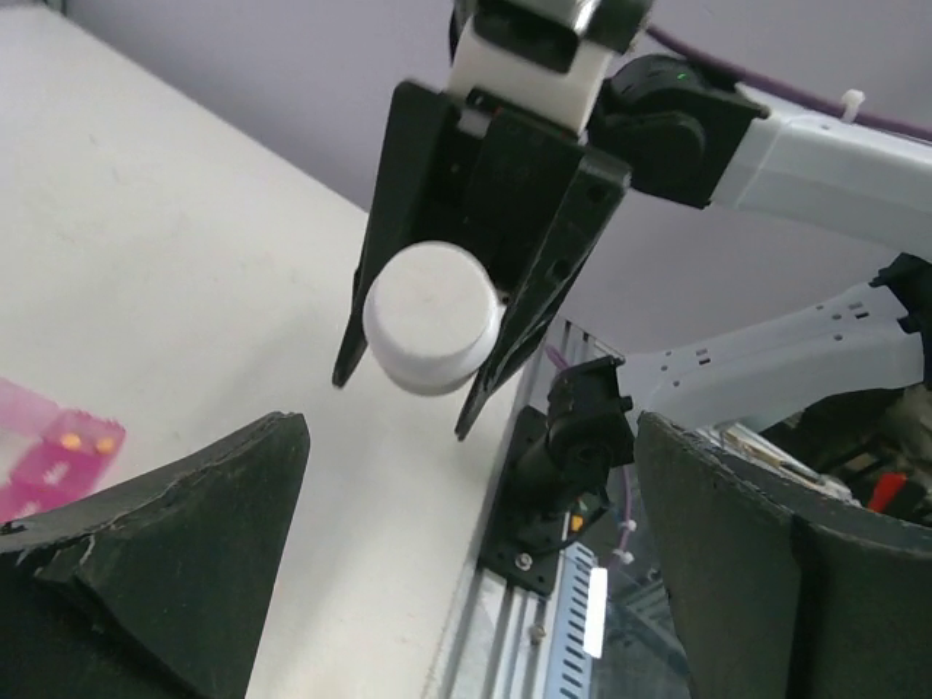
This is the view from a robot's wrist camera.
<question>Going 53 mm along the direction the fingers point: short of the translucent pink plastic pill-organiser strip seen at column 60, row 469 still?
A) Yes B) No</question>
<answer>A)</answer>
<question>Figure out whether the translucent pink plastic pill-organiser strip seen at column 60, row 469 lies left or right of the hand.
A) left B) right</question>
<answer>A)</answer>
